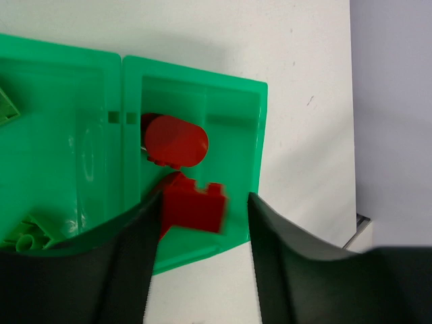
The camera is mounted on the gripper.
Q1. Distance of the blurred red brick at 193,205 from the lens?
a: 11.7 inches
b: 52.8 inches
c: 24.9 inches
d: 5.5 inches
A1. d

